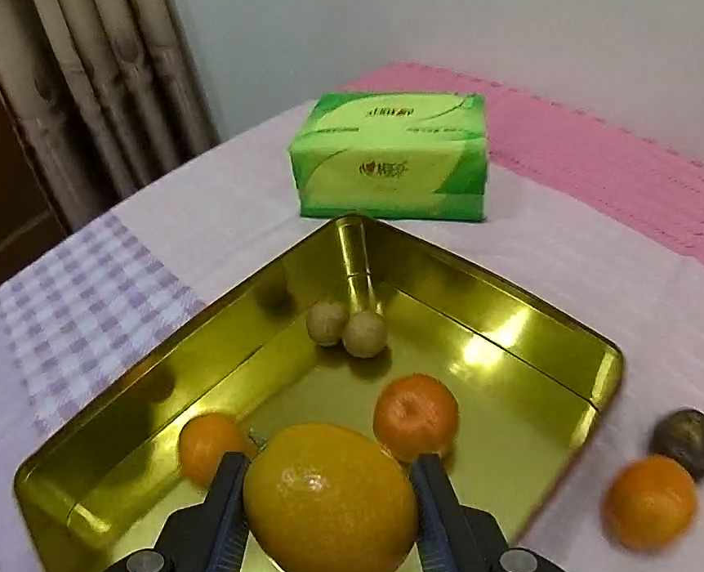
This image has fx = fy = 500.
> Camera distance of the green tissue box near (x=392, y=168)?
12.9 inches.
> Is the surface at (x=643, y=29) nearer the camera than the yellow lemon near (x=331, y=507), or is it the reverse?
The yellow lemon near (x=331, y=507).
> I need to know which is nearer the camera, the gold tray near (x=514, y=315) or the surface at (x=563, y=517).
The surface at (x=563, y=517).
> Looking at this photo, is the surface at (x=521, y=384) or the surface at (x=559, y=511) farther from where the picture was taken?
The surface at (x=521, y=384).
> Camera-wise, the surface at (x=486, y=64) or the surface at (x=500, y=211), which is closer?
The surface at (x=500, y=211).
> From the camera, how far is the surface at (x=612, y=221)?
12.9 inches.
